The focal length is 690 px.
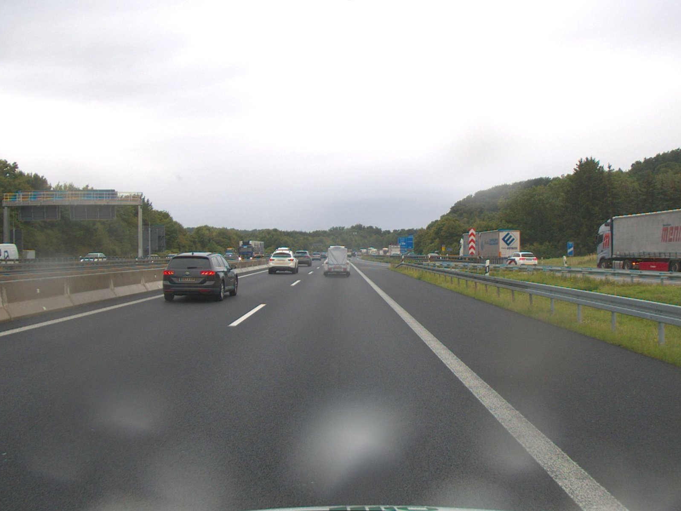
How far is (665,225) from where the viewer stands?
1747 inches

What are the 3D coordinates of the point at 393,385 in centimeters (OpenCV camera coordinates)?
(62, 144, 802)

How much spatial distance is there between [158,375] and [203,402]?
1501 mm

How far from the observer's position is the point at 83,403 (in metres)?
6.80

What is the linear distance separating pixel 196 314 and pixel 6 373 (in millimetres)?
8323

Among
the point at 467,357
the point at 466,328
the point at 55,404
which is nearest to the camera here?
the point at 55,404

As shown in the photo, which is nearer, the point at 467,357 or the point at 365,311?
the point at 467,357

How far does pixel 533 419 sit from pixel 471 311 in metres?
12.0

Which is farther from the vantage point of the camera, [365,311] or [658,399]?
[365,311]

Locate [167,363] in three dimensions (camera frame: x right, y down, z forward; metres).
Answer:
(-2.38, 1.42, 9.50)

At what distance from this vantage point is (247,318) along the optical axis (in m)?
15.9

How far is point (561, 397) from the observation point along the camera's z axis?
7.37 meters

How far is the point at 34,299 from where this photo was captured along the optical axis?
53.9 feet

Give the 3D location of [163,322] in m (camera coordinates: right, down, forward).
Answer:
(-3.79, 1.38, 14.79)

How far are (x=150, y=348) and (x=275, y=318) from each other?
17.7ft

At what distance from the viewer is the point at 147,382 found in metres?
8.08

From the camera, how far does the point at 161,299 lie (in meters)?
20.6

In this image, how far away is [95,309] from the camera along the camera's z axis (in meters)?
18.0

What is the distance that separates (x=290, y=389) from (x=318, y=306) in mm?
11847

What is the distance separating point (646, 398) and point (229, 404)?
449 centimetres

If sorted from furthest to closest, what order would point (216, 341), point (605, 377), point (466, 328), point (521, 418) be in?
point (466, 328) → point (216, 341) → point (605, 377) → point (521, 418)

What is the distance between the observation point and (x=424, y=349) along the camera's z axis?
1111cm
